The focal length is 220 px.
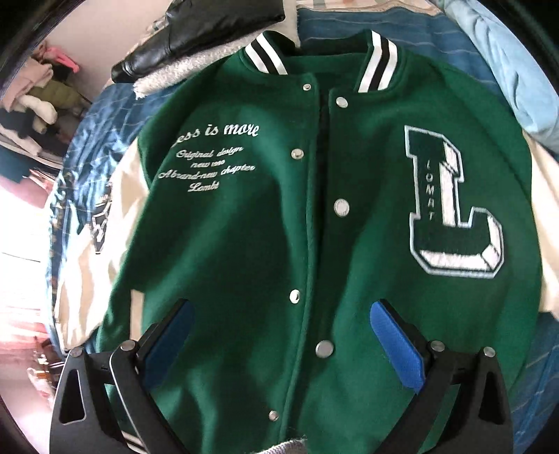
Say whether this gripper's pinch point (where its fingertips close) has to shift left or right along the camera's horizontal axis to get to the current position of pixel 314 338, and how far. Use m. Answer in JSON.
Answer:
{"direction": "right", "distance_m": 0.027}

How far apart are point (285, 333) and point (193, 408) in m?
0.133

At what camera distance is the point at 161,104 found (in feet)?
0.972

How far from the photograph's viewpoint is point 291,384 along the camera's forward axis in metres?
0.143

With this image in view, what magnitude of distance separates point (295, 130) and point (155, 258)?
0.622 feet

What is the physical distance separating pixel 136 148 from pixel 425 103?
36.9cm

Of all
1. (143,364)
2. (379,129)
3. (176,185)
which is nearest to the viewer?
(143,364)

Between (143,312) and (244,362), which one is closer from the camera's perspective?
(244,362)

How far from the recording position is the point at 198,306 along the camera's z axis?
17.5 centimetres

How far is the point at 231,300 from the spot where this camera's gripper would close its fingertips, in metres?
0.062

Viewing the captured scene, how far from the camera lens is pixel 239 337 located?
0.546 feet

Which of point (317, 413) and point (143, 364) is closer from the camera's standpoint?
point (143, 364)

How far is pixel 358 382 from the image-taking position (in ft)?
0.425

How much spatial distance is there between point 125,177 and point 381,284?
0.330 meters

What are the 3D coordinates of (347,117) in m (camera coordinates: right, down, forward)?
(0.069, -0.121, 0.185)

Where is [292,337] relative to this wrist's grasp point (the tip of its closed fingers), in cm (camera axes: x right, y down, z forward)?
(1.1, 4.6, 2.7)

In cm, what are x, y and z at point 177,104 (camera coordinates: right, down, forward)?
(-14.0, -18.0, 22.6)

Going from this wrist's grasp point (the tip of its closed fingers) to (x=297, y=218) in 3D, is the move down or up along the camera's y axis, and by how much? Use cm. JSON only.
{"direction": "up", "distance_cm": 5.0}

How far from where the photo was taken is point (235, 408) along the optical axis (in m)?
0.147

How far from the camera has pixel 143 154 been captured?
0.731ft

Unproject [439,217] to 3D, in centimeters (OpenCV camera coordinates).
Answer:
(13.2, -1.6, 14.0)

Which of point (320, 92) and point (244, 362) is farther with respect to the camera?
point (320, 92)

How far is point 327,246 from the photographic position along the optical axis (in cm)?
16.4

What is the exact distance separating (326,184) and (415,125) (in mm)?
117

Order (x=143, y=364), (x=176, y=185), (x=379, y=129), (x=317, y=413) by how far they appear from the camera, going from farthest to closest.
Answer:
(x=176, y=185) > (x=379, y=129) > (x=317, y=413) > (x=143, y=364)

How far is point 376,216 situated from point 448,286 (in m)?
0.085

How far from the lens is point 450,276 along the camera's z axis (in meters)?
0.128
